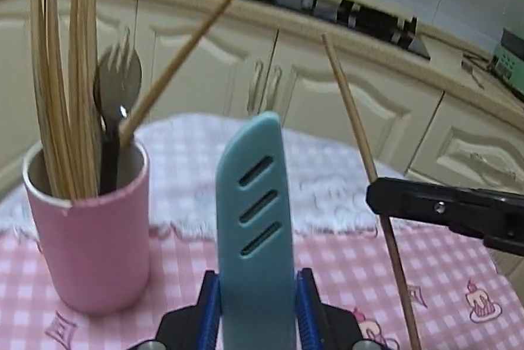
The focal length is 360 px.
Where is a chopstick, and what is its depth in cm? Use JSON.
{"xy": [146, 104], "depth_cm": 22.5}
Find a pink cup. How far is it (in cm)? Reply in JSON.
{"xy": [93, 243], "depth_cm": 19.4}
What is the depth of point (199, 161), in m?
0.403
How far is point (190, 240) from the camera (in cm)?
31.6
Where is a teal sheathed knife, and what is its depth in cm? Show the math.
Pixel: (254, 217)
Opposite edges: (220, 286), (294, 282)
Apparent span = √((294 - 220)² + (286 - 282)²) = 74 px
True span ≈ 2.4 cm
Distance = focal length · true span / apparent span = 360 · 2.4 / 74 = 11.7 cm
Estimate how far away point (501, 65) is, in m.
0.844
